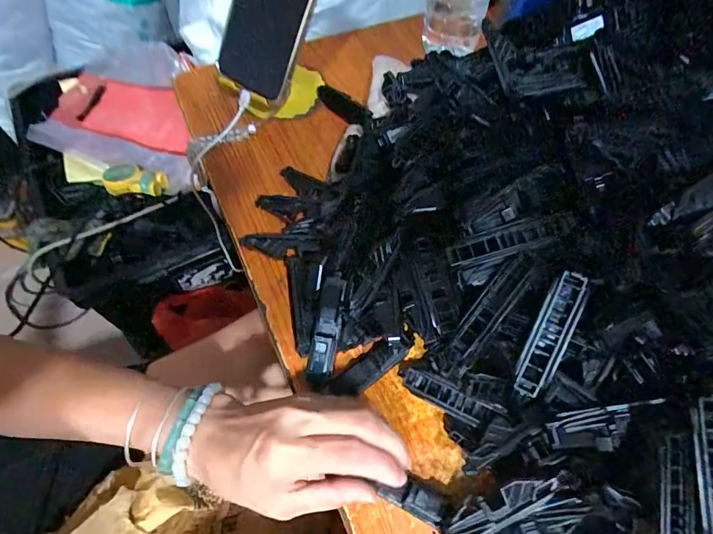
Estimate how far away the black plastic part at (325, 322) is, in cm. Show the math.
Edge pixels: (337, 273), (317, 383)
Physical span ≈ 8.1 cm
Span in pixels = √((337 - 317)² + (383 - 273)²) = 112 px
Focal length ≈ 420 px
Distance = focal length × physical span / span in pixels = 420 × 8.1 / 112 = 30.4 cm
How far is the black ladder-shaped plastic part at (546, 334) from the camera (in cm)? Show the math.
Edge pixels: (578, 273), (523, 396)
Physical span ≈ 7.9 cm
Span in pixels = √((578 - 523)² + (396 - 273)²) = 135 px
Distance = focal length × physical span / span in pixels = 420 × 7.9 / 135 = 24.6 cm
